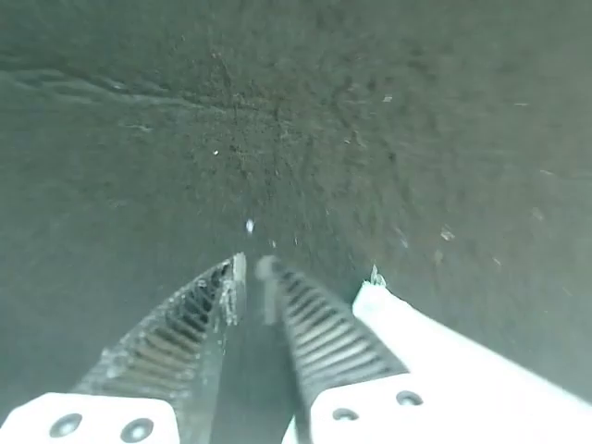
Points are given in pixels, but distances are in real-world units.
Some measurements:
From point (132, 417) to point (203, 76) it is 18 cm.
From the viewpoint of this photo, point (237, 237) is 21 cm away.
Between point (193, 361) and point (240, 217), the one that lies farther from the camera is point (240, 217).
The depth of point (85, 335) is 21 cm.
